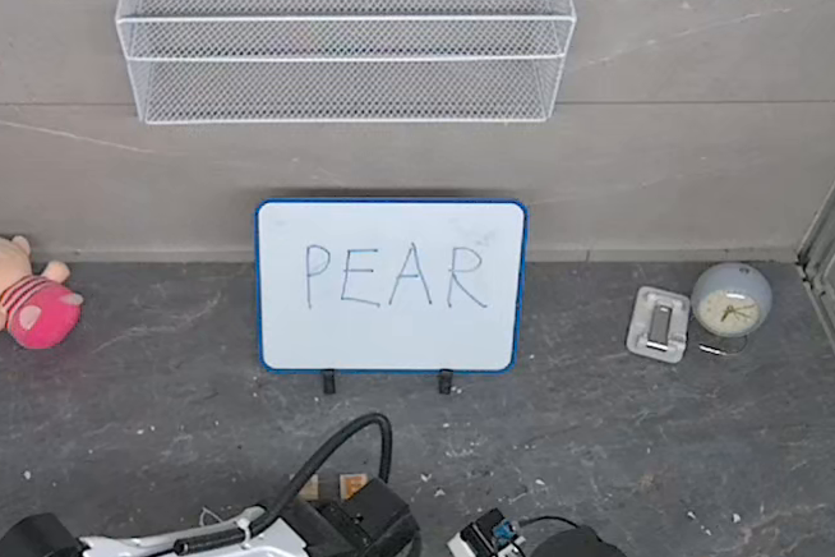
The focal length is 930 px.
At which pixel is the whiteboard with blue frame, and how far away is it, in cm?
(404, 284), 104.8 cm
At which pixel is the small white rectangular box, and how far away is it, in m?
(658, 325), 1.144 m
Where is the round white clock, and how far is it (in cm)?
(732, 299), 109.5 cm
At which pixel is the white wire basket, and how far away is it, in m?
(481, 42), 0.904 m
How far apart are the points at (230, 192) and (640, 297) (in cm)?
53.7
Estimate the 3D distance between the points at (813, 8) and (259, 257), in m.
0.66
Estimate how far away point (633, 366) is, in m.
1.13
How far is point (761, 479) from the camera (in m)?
1.03
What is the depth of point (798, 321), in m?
1.18
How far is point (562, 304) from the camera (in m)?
1.19
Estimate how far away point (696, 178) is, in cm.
117.9
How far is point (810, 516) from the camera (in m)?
1.00
